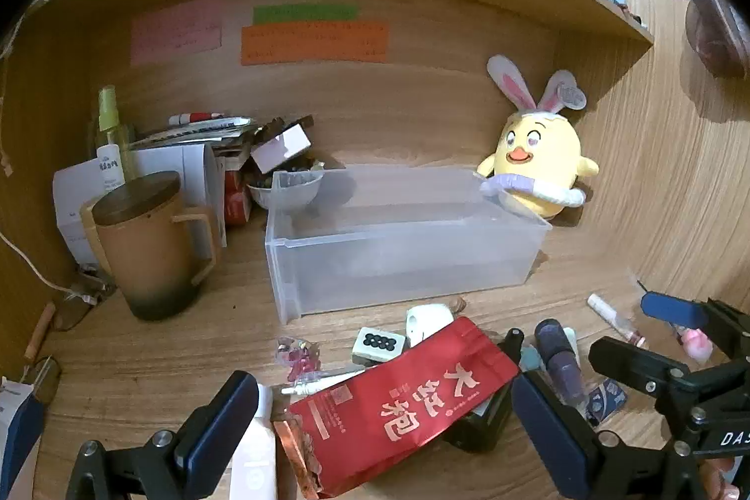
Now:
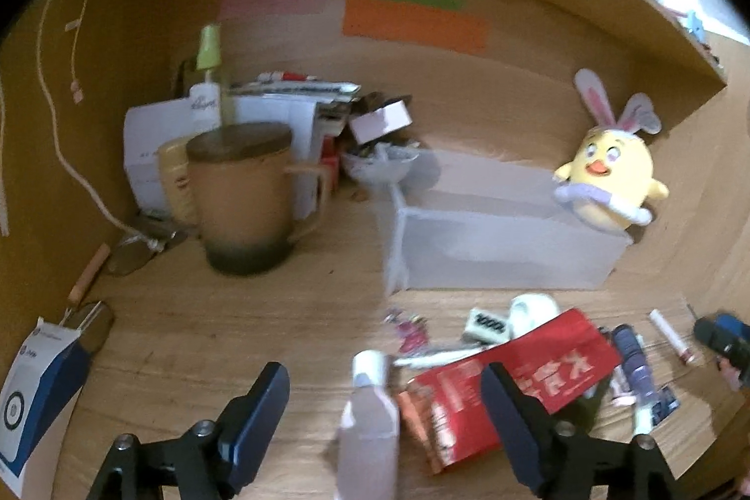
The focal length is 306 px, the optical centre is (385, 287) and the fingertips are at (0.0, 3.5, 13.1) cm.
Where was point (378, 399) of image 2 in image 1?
[258, 429]
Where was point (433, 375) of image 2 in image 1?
[305, 403]
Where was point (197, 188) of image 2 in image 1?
[105, 247]
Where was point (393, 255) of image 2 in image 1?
[276, 286]
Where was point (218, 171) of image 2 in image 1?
[117, 231]
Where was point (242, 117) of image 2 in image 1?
[145, 169]
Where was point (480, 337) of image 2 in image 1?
[369, 357]
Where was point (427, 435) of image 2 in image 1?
[303, 462]
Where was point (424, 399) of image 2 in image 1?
[297, 428]
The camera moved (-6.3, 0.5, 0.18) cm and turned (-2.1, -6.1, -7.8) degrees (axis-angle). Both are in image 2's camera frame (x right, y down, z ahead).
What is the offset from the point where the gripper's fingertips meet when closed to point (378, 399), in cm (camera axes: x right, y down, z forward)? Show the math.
Match in image 1: (258, 429)
Lens distortion: too large to triangulate
Estimated depth ≈ 15.9 cm
Right of the camera ≈ -0.4 cm
Down from the camera ≈ 6.1 cm
From the fingertips = (right, down, depth) - fingertips = (-0.4, 6.1, 15.9) - (0.0, 3.5, 13.1) = (-0.4, 2.6, 2.8) cm
Is that point where the fingertips would close? no
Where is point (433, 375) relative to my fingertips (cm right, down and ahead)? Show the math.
Match in image 1: (305, 403)
Lens distortion: too large to triangulate
Estimated depth ≈ 16.3 cm
Right of the camera ≈ 2.7 cm
Down from the camera ≈ 4.9 cm
From the fingertips = (right, down, depth) - fingertips = (2.7, 4.9, 16.3) - (0.0, 3.5, 13.1) = (2.7, 1.4, 3.2) cm
Is that point where the fingertips would close? no
